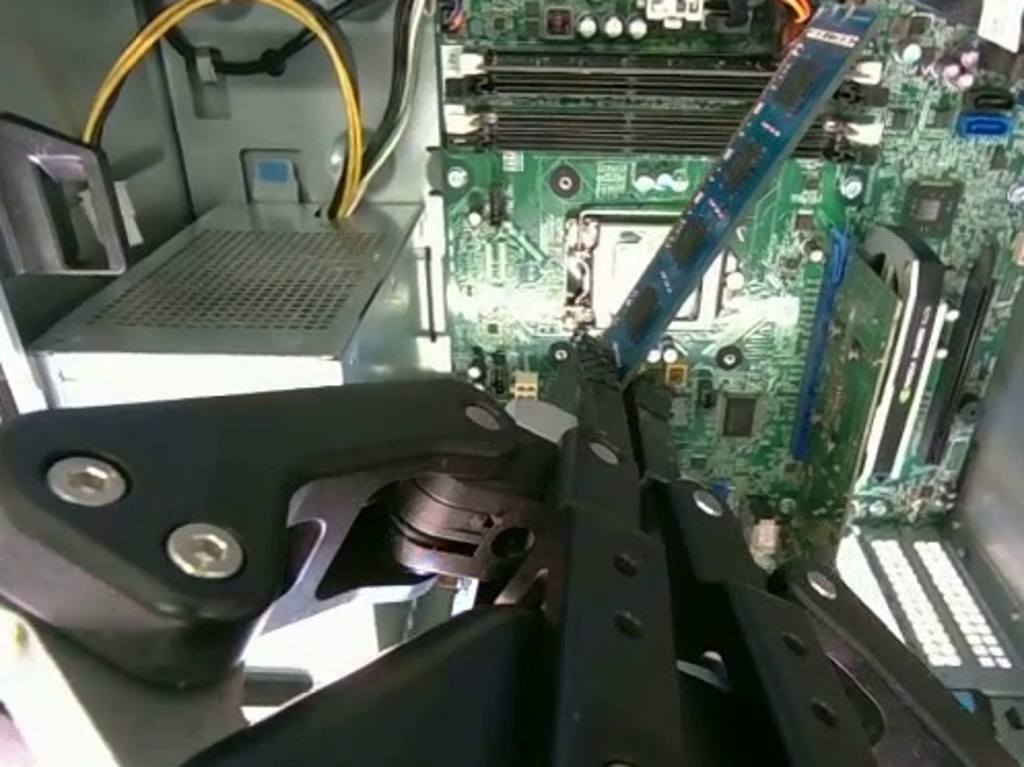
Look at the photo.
Measured from the camera, the green motherboard is 367 mm away.
Taking its longest dimension, the ram measures about 79 mm.
The distance from the green motherboard @ (755, 378) to the ram @ (734, 174) is 216 mm.
